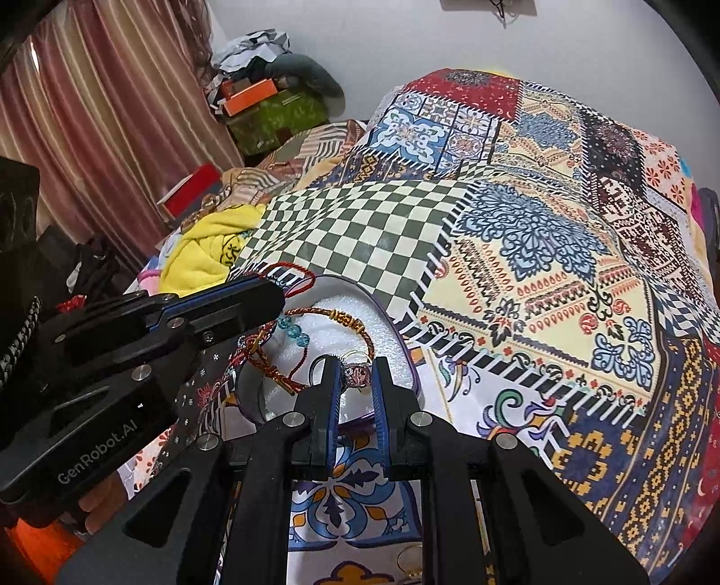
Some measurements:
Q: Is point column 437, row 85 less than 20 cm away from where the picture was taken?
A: no
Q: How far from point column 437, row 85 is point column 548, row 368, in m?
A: Around 0.570 m.
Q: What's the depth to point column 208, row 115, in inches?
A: 50.0 in, roughly.
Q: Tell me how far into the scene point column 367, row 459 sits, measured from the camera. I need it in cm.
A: 13.3 cm, roughly.
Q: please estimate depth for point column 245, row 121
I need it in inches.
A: Around 48.3 in.
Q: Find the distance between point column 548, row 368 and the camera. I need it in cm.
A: Looks like 11.8 cm.
